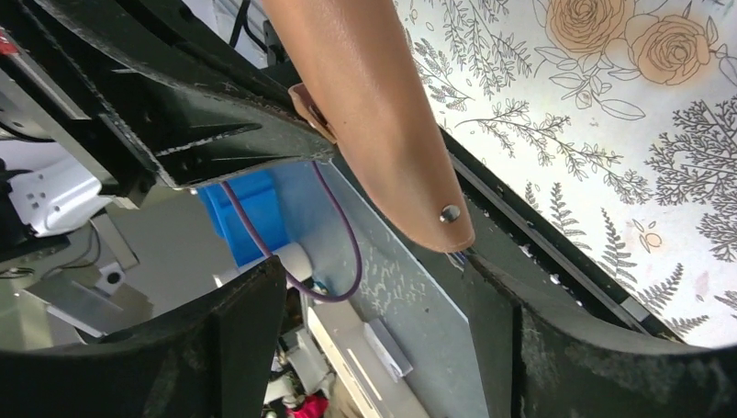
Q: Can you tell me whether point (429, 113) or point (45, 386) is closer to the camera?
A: Point (45, 386).
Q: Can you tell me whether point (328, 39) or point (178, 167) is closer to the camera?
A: Point (328, 39).
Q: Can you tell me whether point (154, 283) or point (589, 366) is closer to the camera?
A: Point (589, 366).
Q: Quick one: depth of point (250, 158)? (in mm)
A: 194 mm.
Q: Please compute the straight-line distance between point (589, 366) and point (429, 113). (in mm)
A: 88 mm.
